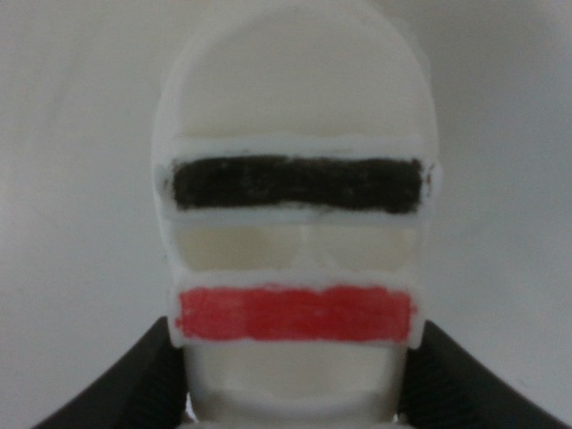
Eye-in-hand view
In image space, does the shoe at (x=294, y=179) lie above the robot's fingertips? yes
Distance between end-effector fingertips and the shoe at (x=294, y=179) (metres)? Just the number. 0.051
